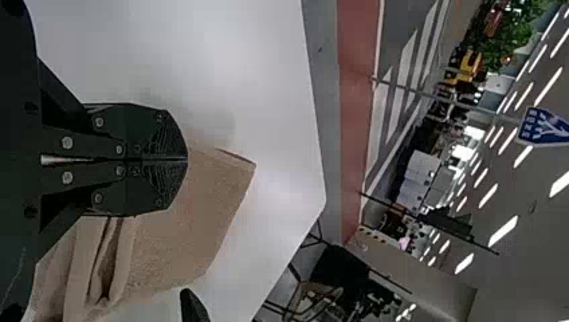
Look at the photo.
[request] Would the towel near x=193, y=227 be more than 60 cm from the camera in this shot?
[reply] No.
[request] Estimate depth: pixel x=26, y=145.
[reply] Approx. 9.1 cm.
[request] What depth would a depth sensor at the camera report for pixel x=114, y=101?
[reply] Approx. 25.0 cm.
[request] camera to pixel x=132, y=286 longer than camera to pixel x=469, y=209?
[reply] No.
[request] How far off is pixel x=240, y=197 from whoever took this picture?
[reply] Approx. 38.2 cm.
[request] Between the towel near x=193, y=227 and pixel x=533, y=250, how far is it?
[reply] Approx. 497.4 cm.
[request] Please estimate how far pixel x=240, y=197 lies from pixel x=469, y=209.
[reply] Approx. 790.2 cm.
[request] What's the 3D distance pixel x=114, y=101 to pixel x=352, y=176?
[reply] Approx. 419.2 cm.
